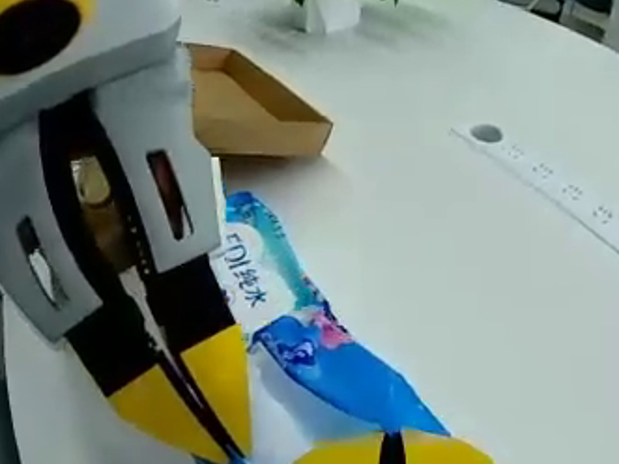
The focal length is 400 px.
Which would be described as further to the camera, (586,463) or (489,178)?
(489,178)

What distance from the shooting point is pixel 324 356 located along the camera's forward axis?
15.3cm

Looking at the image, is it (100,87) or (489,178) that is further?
(489,178)

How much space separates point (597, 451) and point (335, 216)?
0.294m

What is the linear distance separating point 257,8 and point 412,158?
77.6 centimetres

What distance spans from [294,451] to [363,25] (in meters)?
0.790

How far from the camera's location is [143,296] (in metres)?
0.332

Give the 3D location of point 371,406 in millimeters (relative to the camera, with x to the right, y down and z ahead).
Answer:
(21, 64, 133)

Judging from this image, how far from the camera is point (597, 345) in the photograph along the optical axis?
23.4 cm

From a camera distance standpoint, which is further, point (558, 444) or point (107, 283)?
point (558, 444)

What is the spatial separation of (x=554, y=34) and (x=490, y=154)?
55.9 centimetres

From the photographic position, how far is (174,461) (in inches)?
9.15

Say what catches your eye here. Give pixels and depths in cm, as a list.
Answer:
- blue tissue pack (281,332): 15.8 cm

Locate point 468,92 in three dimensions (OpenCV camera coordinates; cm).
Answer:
(21.4, -20.0, 49.7)

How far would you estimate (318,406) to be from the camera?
0.443 feet

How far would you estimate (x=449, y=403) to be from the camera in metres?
0.233

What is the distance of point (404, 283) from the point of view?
0.996 feet

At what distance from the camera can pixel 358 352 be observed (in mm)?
155
